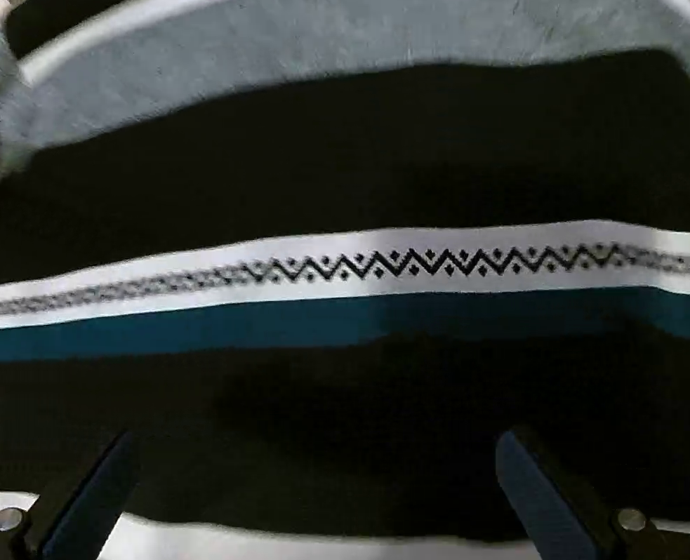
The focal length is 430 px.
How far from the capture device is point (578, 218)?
0.143m

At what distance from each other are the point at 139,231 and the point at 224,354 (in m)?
0.067

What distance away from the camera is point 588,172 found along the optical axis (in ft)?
0.484

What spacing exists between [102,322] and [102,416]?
0.040 meters

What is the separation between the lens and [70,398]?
15.8 cm

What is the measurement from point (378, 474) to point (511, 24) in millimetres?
195

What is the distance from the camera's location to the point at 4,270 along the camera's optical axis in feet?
0.581

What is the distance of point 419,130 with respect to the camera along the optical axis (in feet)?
0.526

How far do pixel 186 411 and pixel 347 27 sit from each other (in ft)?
0.583

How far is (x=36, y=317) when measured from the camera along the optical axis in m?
0.168

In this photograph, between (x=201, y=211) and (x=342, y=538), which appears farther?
(x=201, y=211)

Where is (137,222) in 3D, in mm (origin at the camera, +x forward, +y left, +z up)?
(168, 88, 25)

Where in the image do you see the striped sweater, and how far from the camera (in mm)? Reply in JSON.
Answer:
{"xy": [370, 161], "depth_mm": 160}

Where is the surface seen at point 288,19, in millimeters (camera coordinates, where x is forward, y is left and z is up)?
(178, 25, 125)

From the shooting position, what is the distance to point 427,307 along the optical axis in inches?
5.64

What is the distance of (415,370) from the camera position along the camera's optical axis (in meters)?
0.140

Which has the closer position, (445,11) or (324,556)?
(324,556)

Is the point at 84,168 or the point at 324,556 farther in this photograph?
the point at 84,168
